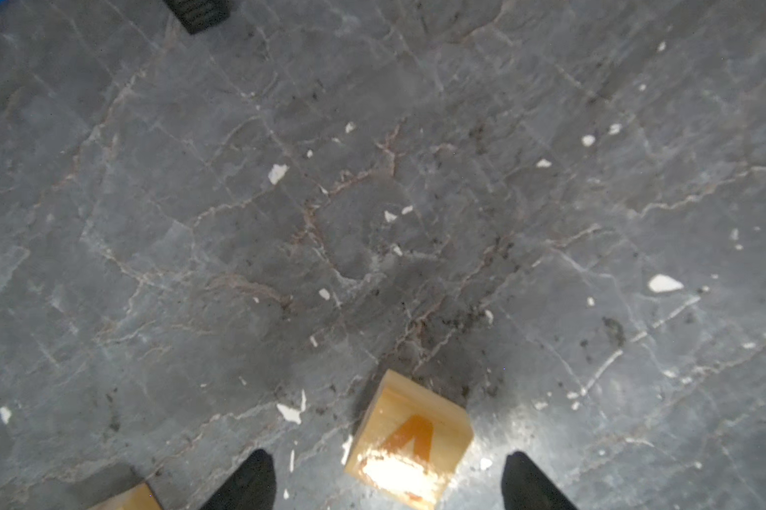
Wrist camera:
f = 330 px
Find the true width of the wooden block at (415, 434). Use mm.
Just about 30 mm.
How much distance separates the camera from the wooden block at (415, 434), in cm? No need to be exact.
10 cm or so.
